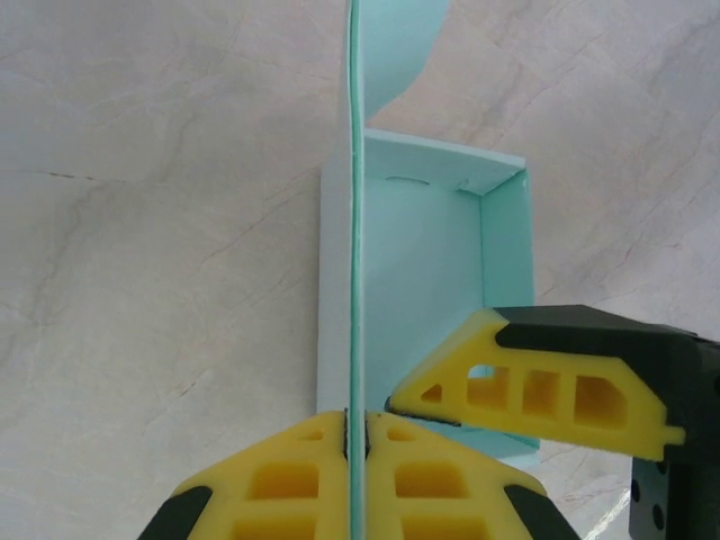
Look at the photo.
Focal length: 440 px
**which of the point at (x=86, y=393) and the point at (x=604, y=343) does the camera see from farther away**
the point at (x=86, y=393)

**The paper box near (x=422, y=293): less than 10 cm from camera? Reply YES or NO.**
NO

**Distance of the point at (x=250, y=242) from the lens? No need to be exact.**
23 cm

**Which one's further back, the point at (x=125, y=182) or the point at (x=575, y=277)?**
the point at (x=575, y=277)

**i need the depth for the point at (x=201, y=84)
No need to be exact.**
23 cm

**What's the as-the-crow-flies distance from the paper box near (x=422, y=293) to the point at (x=125, y=182)? No need to be exact.**
16 cm

**Looking at this photo, what's the depth of the point at (x=181, y=331)? No need to be exact.**
21 cm

